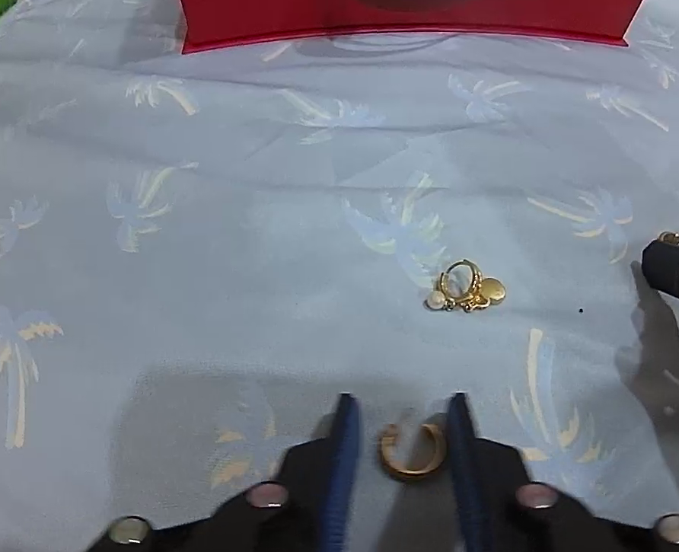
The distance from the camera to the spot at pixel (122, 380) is 13.6 centimetres.
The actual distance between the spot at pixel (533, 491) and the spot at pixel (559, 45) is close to 30.2 centimetres.
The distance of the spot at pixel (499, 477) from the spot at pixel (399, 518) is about 3.9 centimetres.
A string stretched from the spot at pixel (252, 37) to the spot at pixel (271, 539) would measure 28.2 centimetres.
